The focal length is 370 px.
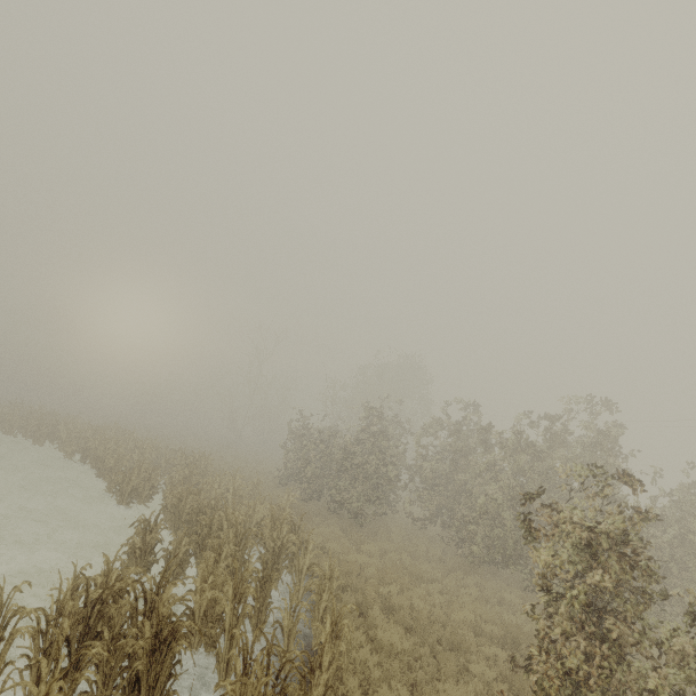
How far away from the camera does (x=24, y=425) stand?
77.0ft

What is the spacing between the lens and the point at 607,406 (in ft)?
51.0

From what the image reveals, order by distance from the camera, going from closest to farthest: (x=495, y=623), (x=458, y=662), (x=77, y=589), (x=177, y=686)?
1. (x=177, y=686)
2. (x=77, y=589)
3. (x=458, y=662)
4. (x=495, y=623)

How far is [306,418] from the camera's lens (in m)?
25.3

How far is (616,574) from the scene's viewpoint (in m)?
5.74

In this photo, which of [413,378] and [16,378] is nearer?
[413,378]

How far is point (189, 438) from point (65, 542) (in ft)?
98.8

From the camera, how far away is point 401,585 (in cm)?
1075

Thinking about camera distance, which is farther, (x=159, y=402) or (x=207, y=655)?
(x=159, y=402)

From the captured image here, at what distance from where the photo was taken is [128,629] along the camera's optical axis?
17.3 feet

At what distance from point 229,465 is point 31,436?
1219cm

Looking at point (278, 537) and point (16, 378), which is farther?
point (16, 378)

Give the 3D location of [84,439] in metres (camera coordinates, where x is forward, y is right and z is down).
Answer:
(22.20, -16.10, 5.65)

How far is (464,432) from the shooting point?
59.2 feet

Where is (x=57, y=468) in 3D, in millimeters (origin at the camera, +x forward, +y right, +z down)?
(19335, -15433, 6449)

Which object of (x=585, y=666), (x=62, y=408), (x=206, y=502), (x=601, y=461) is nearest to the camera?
(x=585, y=666)

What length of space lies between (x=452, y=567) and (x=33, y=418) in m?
28.4

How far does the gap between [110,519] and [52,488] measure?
16.1 ft

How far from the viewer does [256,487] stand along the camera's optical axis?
17007 millimetres

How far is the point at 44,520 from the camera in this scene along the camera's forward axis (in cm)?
1255

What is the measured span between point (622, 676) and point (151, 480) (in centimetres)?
1591

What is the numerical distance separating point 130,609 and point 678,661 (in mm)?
7702
